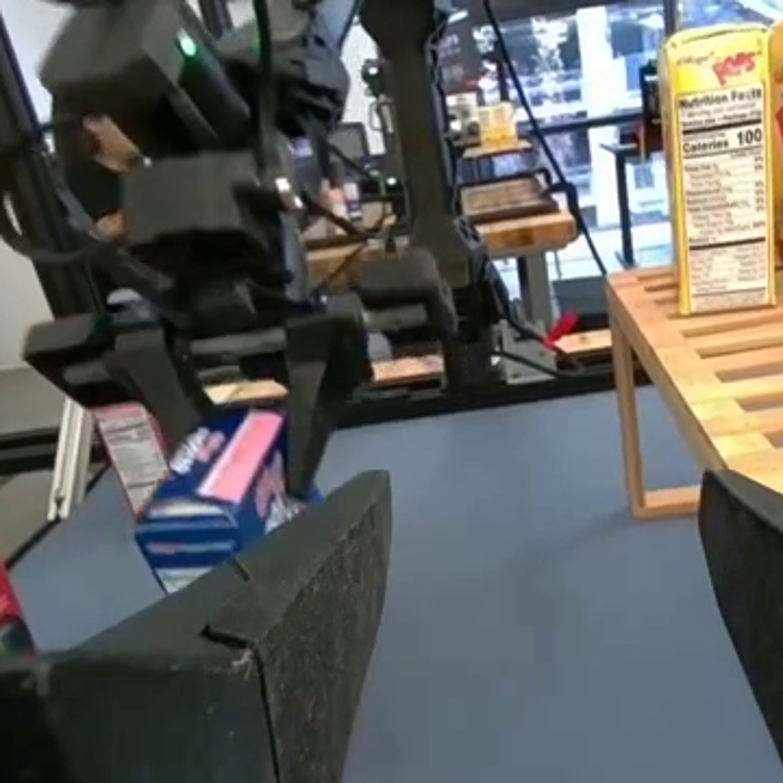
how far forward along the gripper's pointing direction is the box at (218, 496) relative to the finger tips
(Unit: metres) 0.124 metres
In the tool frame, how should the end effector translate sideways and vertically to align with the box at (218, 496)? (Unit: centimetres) 10.8 centimetres to the left, then 6.8 centimetres down
